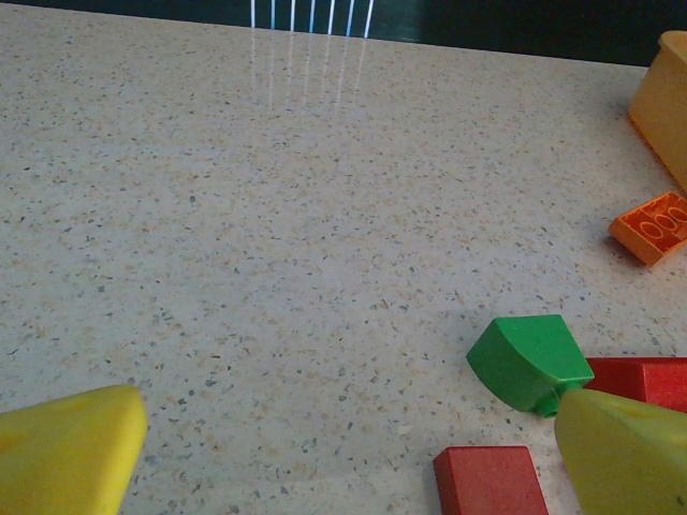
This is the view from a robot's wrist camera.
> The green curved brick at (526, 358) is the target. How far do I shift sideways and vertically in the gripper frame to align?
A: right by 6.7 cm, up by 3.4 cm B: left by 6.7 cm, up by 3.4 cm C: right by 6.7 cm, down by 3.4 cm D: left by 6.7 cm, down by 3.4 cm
C
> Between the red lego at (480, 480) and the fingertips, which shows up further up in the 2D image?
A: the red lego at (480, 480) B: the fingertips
B
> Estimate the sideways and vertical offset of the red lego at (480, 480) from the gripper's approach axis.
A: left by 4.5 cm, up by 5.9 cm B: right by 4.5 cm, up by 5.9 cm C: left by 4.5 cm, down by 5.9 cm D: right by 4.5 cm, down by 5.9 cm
D
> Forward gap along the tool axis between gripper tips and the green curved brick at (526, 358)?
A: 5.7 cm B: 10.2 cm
A
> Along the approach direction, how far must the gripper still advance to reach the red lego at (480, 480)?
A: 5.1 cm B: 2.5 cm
B
